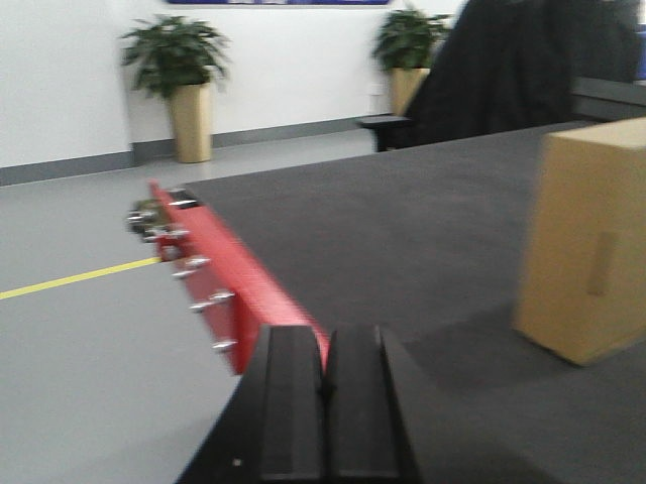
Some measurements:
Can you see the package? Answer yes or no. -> yes
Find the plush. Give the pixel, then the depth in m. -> not in frame
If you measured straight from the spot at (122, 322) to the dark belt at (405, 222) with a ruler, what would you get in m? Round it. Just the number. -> 1.46
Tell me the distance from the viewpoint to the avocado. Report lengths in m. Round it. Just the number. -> not in the image
